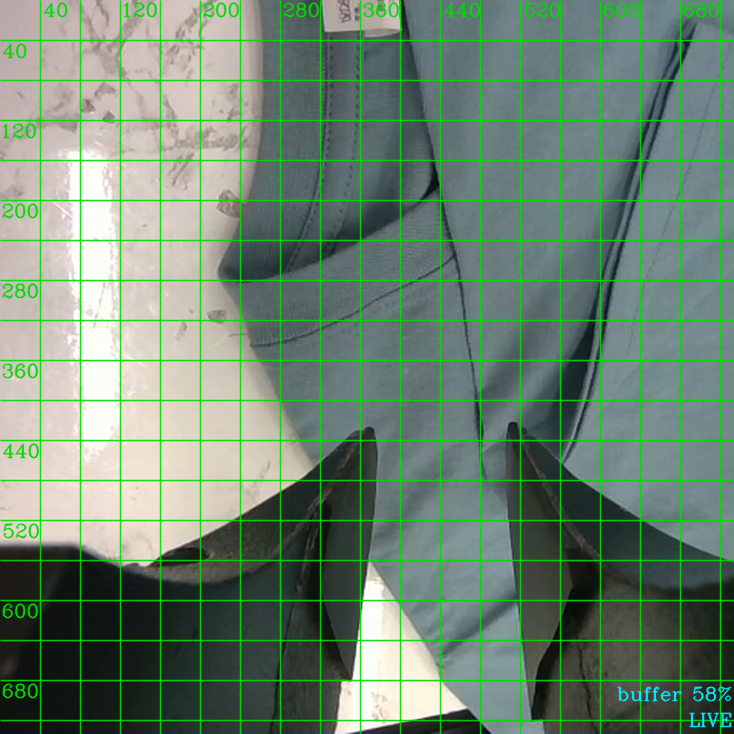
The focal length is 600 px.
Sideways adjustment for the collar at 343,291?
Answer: 0.03 m left.
